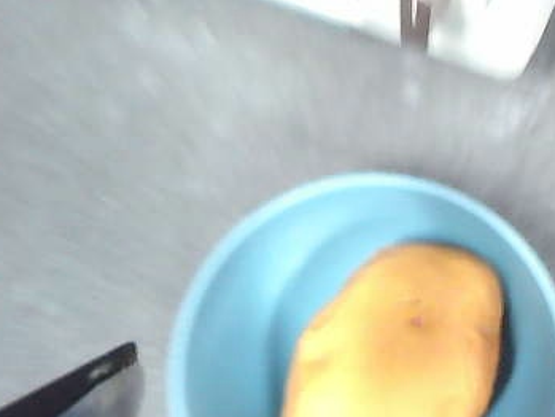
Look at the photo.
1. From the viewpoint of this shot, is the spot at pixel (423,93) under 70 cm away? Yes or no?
yes
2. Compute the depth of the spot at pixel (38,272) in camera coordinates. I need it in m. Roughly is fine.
about 0.31 m
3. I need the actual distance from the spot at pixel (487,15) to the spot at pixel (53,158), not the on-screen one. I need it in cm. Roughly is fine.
about 19 cm
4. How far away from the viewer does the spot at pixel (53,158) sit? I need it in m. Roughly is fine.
about 0.32 m
